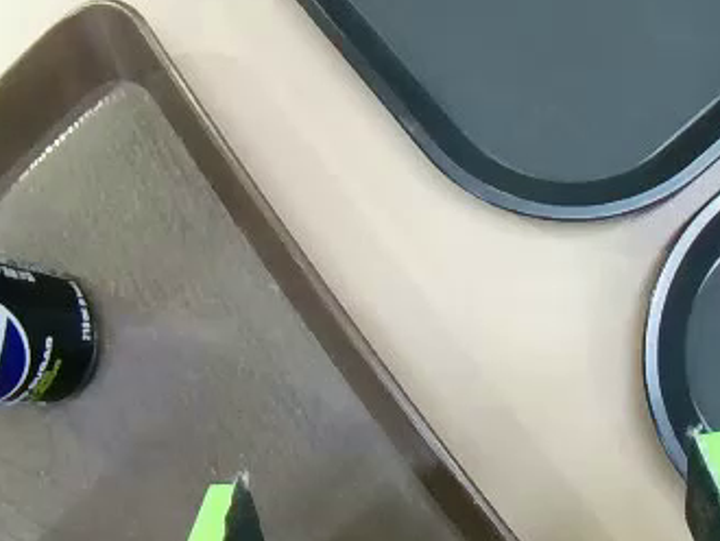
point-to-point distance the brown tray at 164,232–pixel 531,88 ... 13.3cm
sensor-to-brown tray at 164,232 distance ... 26.9cm
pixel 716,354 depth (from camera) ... 22.0cm
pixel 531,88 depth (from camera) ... 24.2cm
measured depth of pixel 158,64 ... 26.4cm
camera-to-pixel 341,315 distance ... 24.4cm
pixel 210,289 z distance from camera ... 26.3cm
